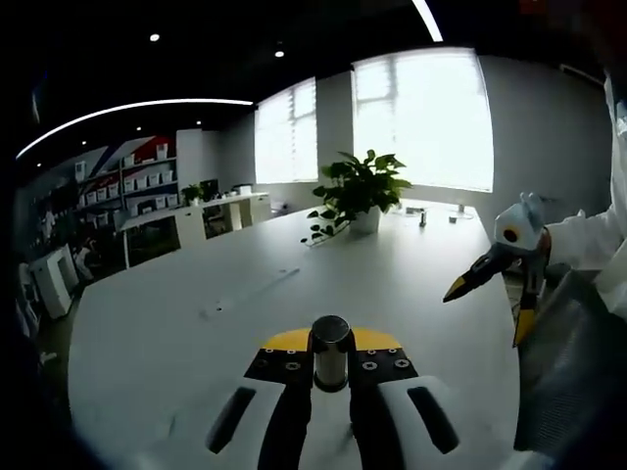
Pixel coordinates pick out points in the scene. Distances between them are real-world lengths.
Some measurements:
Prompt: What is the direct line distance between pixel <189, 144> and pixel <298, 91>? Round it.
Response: 335 centimetres

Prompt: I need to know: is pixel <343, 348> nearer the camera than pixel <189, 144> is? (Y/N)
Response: Y

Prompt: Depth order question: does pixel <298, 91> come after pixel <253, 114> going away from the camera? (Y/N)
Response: N

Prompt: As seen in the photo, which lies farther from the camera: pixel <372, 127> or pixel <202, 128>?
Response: pixel <202, 128>

